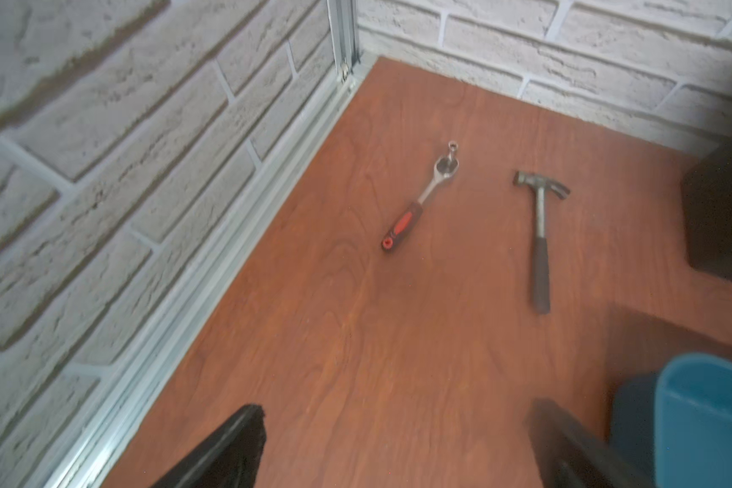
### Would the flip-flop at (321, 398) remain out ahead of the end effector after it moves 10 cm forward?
I can't spot any flip-flop.

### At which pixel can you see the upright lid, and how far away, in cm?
No upright lid in view, so I can't say.

